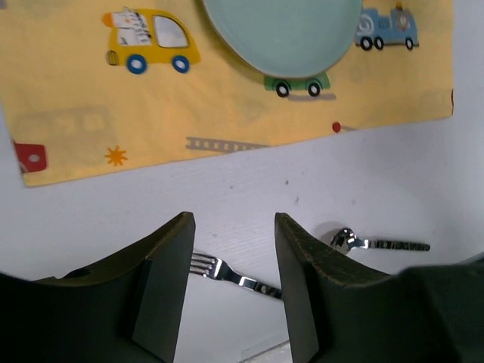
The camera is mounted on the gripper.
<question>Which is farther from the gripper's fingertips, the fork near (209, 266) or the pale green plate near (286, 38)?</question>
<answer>The pale green plate.</answer>
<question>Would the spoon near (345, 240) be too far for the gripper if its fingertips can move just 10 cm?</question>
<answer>Yes.</answer>
